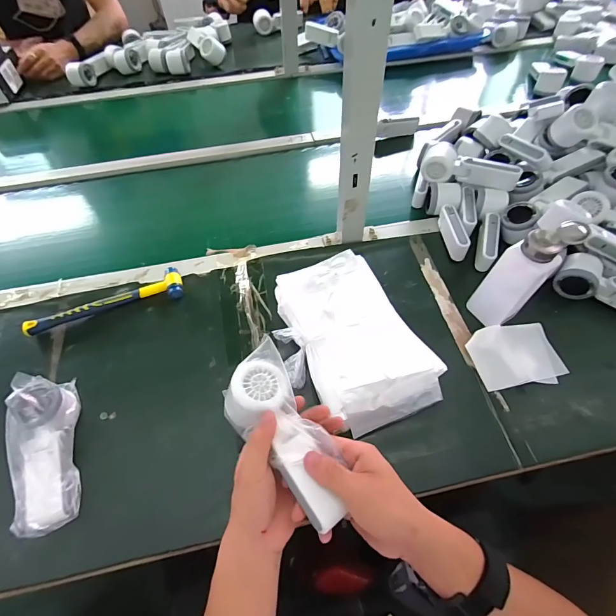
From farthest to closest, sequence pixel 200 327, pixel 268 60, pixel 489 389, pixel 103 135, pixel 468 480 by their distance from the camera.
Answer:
pixel 103 135
pixel 268 60
pixel 200 327
pixel 489 389
pixel 468 480

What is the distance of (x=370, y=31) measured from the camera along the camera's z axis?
0.376m

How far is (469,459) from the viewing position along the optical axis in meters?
0.457

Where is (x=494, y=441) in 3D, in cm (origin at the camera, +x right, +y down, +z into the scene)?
(24.4, 17.5, 46.3)

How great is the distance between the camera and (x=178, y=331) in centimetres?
55.8

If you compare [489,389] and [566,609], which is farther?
[489,389]

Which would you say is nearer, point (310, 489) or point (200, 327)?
point (310, 489)

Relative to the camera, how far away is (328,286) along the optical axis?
52.6cm

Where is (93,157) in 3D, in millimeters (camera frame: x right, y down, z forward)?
(-934, -656, 1543)

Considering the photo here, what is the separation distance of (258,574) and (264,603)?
0.030 metres

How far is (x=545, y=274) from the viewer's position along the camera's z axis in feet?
1.487

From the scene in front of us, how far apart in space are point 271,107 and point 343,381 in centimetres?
147.0

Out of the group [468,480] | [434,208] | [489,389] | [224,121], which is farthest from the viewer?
[224,121]

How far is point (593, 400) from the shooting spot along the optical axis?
490 mm

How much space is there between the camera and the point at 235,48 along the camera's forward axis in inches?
47.91

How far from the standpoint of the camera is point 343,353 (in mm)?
465

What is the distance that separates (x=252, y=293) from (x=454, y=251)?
14.01 inches

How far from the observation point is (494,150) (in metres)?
0.715

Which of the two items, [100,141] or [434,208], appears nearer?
[434,208]

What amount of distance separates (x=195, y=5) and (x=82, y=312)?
197.2 centimetres

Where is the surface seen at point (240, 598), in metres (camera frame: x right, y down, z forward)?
(-0.060, 0.259, 0.315)

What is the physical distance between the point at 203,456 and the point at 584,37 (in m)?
1.479

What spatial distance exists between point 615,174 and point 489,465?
537mm
